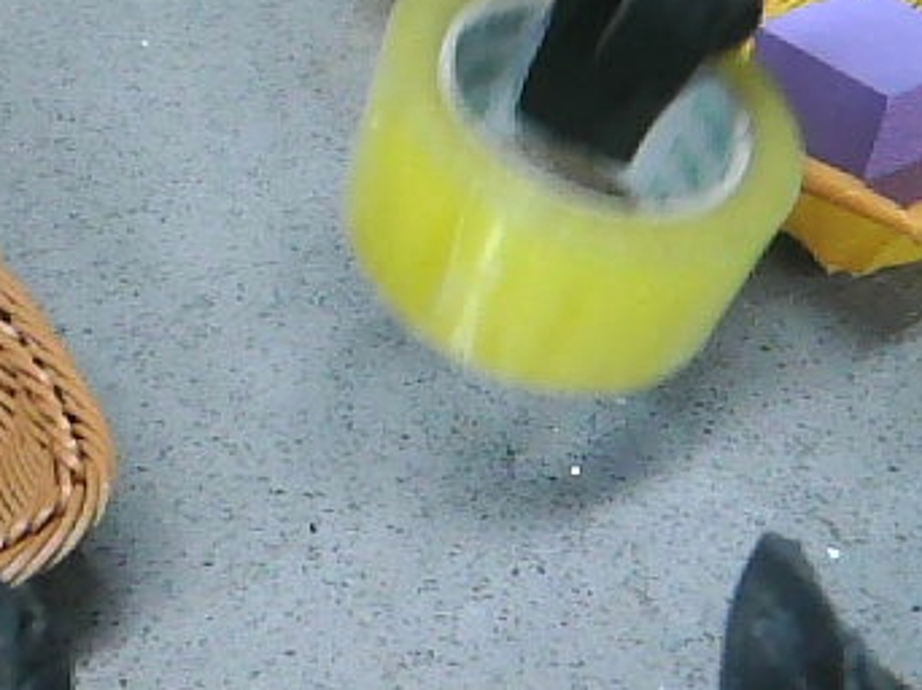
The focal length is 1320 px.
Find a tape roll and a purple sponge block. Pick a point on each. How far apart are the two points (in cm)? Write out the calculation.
Tape roll: at (548, 281), depth ~ 30.4 cm
Purple sponge block: at (885, 84), depth ~ 43.6 cm
Gap across the image ~ 14.4 cm
Depth gap = 43.6 - 30.4 = 13.2 cm
Total distance = sqrt(gap across the image**2 + depth gap**2) = sqrt(14.4**2 + 13.2**2) = 19.5 cm
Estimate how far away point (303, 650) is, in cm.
36.5
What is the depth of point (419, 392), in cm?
43.7
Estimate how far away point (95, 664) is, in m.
0.361
